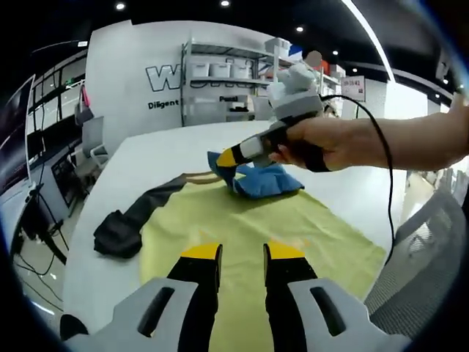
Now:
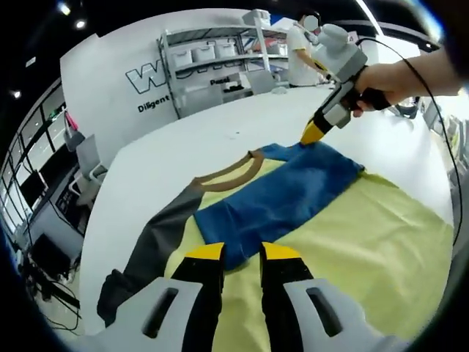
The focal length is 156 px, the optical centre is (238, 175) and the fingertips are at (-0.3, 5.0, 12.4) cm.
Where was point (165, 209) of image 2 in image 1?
[158, 187]
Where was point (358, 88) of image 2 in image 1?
[289, 134]
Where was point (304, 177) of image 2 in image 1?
[253, 186]
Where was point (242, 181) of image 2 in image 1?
[214, 180]
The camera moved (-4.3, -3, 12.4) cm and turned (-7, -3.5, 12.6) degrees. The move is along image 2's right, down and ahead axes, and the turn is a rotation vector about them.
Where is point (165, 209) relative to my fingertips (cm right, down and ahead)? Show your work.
Same point in image 1: (158, 187)
Lens distortion: small
Without the rotation = (158, 187) rotated by (7, 3.5, -12.6) degrees = (173, 184)
Shift in y = 184 - 209 = -25 px
Pixels from centre = 184 - 175 = 9 px
Depth = (focal length * move down - pixels from centre * move ahead) / shift = (156 * (-3) - 9 * 12.4) / (-25) = (-468 - 111.6) / (-25) = -579.6 / (-25) = 23.2 cm
Right of the camera ~ -11.9 cm
Down from the camera ~ 5.5 cm
From the fingertips = (right, down, depth) - fingertips = (-11.9, 5.5, 23.2) - (-0.3, 5.0, 12.4) = (-11.6, 0.5, 10.8) cm
Would closing now pinch that exact spot? no
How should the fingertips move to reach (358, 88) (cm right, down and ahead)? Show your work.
Same point in image 1: (289, 134)
Lens distortion: too large to triangulate
Depth by eye ~ 13.3 cm
Right of the camera ~ 15.8 cm
Down from the camera ~ -11.4 cm
From the fingertips = (right, down, depth) - fingertips = (15.8, -11.4, 13.3) - (-0.3, 5.0, 12.4) = (16.1, -16.4, 0.9) cm
Would closing now pinch that exact spot? no
